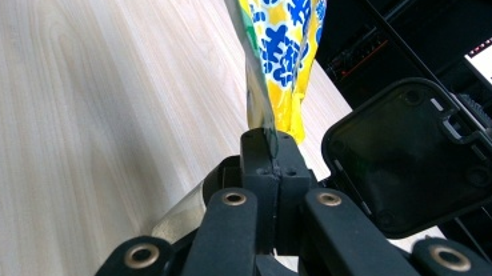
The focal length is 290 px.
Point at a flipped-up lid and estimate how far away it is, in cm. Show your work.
Pixel: (418, 166)
Opposite edges: (368, 102), (450, 217)
Apparent span = √((450 − 368)² + (217 − 102)²) = 141 px
True span ≈ 7.2 cm
Depth = focal length × true span / apparent span = 290 × 7.2 / 141 = 14.8 cm
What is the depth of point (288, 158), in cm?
9.1
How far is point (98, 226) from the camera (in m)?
0.17
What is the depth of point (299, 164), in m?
0.09
